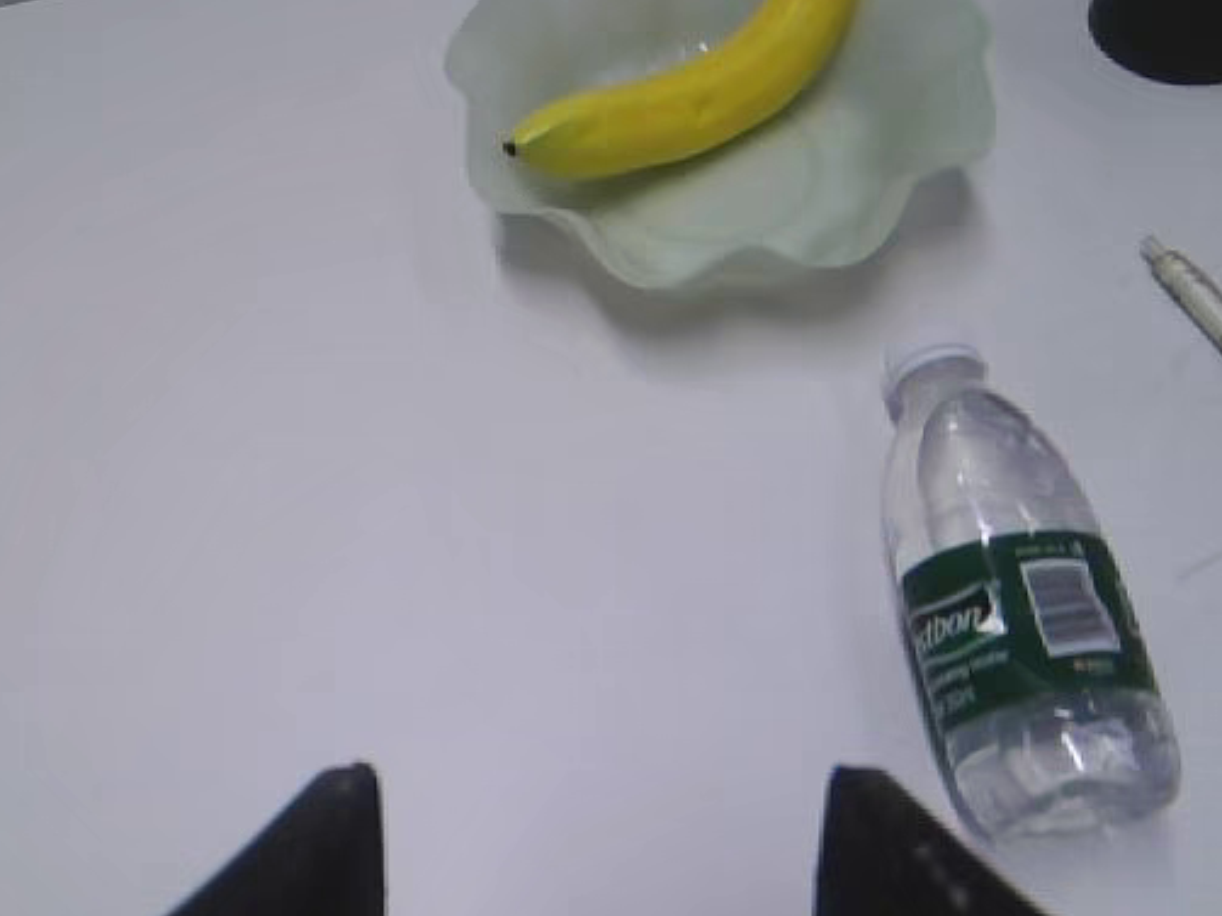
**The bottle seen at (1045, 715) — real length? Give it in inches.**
At full length, the bottle seen at (1045, 715) measures close to 6.4 inches.

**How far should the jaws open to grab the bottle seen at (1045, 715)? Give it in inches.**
The span of the bottle seen at (1045, 715) from edge to edge is 2.4 inches.

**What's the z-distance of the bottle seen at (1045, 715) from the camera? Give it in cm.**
In this image, the depth of the bottle seen at (1045, 715) is roughly 32.4 centimeters.

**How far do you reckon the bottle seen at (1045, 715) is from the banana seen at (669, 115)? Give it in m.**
Taking depth into account, the bottle seen at (1045, 715) and the banana seen at (669, 115) are 0.280 meters apart.

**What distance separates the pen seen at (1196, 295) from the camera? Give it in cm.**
The camera sees the pen seen at (1196, 295) at a depth of 45.4 centimeters.

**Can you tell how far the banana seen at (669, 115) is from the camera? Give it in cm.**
Looking through the camera, the banana seen at (669, 115) is about 48.0 centimeters away.

